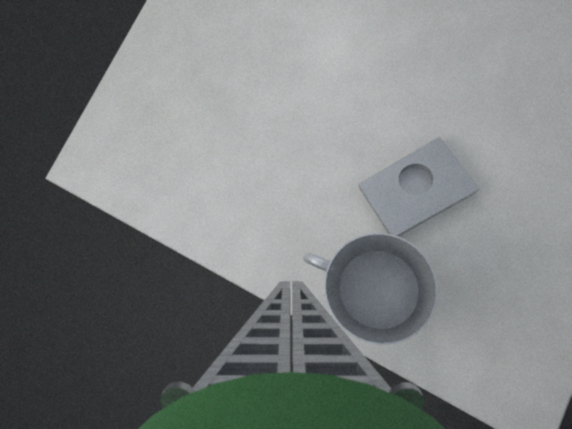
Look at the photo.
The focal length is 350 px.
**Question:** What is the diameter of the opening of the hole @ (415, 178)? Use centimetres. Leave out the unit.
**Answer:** 3.5

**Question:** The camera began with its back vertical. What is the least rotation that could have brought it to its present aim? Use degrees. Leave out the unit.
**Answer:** 71

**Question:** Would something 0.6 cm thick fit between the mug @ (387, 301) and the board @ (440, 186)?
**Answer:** Yep

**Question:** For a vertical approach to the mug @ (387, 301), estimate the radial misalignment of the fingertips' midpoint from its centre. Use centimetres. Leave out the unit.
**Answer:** 3.5

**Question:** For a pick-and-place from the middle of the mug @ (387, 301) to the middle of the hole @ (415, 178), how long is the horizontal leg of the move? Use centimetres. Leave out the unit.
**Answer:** 12.3

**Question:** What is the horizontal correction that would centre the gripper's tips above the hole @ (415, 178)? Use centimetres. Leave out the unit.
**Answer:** 14.4

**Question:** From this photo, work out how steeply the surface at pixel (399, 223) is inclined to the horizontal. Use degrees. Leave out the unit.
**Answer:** 0

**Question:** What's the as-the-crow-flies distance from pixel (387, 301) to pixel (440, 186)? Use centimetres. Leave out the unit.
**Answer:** 13.2

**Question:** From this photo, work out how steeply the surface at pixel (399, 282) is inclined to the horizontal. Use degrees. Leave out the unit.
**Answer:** 0

